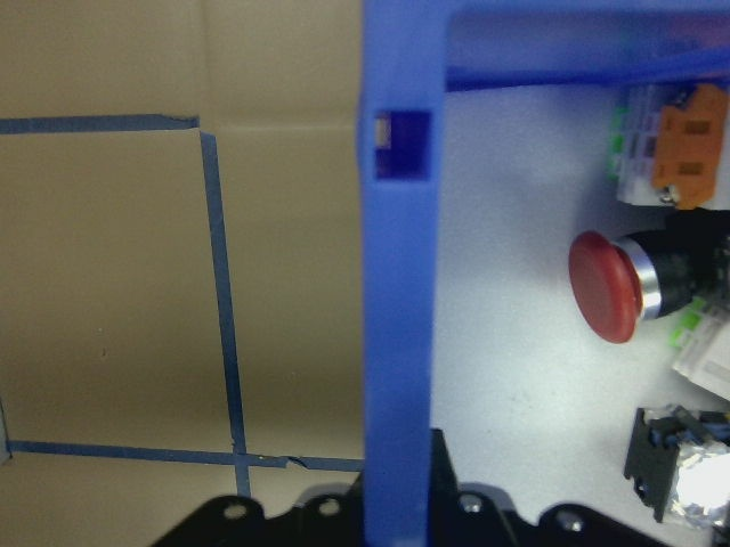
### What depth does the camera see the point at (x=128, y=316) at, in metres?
0.369 m

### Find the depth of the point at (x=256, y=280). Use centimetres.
35.0 cm

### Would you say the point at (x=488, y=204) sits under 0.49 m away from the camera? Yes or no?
Yes

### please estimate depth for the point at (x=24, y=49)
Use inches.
13.2 in

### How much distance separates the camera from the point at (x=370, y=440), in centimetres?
10.1 cm

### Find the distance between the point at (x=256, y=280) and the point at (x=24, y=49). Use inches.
8.2 in

